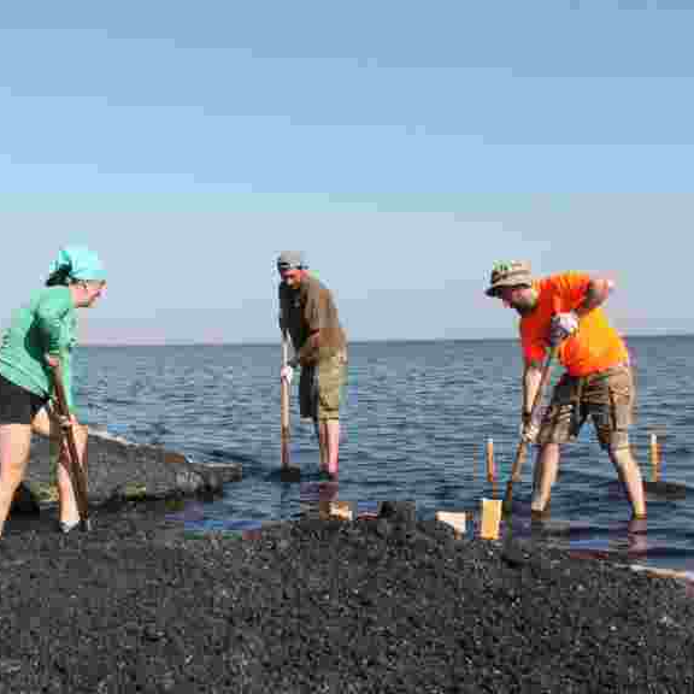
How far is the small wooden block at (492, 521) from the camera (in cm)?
650.4
